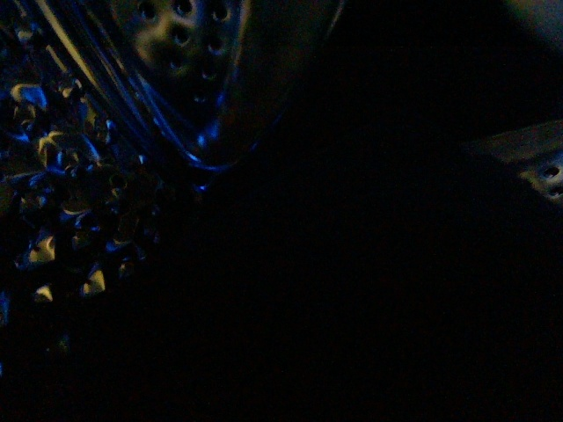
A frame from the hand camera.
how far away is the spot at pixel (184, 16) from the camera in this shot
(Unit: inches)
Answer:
Roughly 7.6 in.
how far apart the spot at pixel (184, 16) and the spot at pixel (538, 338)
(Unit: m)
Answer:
Looks like 0.212 m.
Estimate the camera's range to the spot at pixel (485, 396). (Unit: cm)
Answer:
That's 6.8 cm.
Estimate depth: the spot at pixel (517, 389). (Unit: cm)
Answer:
Around 6.7 cm.
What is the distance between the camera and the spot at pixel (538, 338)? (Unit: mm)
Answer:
It's 65 mm away.
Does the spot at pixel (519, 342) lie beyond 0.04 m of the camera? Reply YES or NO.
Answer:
YES
